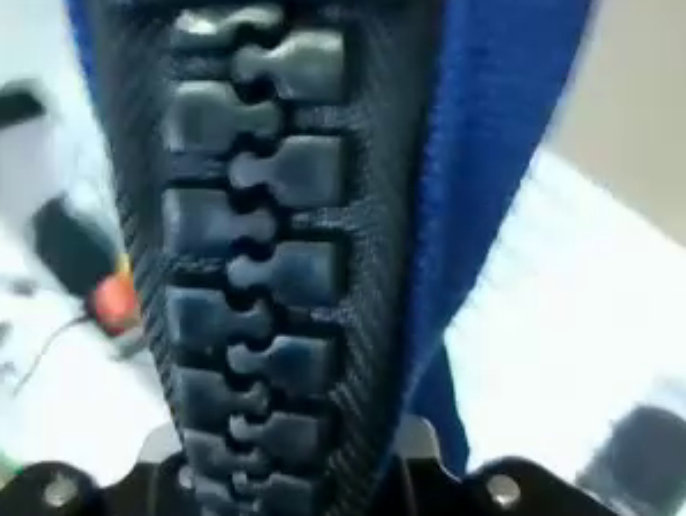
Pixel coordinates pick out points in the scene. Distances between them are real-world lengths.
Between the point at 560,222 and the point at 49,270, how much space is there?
0.563 m

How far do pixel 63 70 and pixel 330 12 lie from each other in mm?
636

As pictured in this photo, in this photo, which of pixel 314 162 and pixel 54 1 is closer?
pixel 314 162

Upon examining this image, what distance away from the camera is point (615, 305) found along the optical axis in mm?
543

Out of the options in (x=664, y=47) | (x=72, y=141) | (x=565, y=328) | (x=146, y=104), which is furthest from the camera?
(x=72, y=141)

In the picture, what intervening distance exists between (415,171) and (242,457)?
0.105 ft

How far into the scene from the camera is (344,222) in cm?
6.8

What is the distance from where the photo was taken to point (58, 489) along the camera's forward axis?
0.337 feet

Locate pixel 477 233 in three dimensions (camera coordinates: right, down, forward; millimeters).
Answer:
(12, -2, 76)

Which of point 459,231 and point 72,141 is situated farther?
point 72,141

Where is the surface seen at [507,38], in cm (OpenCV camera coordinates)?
(1.5, -1.9, 7.0)

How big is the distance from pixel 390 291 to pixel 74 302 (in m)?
0.824

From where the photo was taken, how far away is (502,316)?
2.004 feet

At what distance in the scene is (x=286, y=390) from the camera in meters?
0.074

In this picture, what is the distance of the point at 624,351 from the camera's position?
1.807 feet

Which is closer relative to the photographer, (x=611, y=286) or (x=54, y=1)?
(x=611, y=286)

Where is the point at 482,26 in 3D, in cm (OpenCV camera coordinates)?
(1.2, -1.9, 6.9)

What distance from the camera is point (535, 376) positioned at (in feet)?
1.999

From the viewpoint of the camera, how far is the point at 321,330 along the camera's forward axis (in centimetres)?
7.1

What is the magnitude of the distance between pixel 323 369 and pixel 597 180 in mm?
311

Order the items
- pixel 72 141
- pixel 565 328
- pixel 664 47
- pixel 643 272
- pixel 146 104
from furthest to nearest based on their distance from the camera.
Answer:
1. pixel 72 141
2. pixel 565 328
3. pixel 643 272
4. pixel 664 47
5. pixel 146 104

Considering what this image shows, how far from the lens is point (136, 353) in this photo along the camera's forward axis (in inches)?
32.74

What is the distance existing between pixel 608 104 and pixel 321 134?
0.304 metres
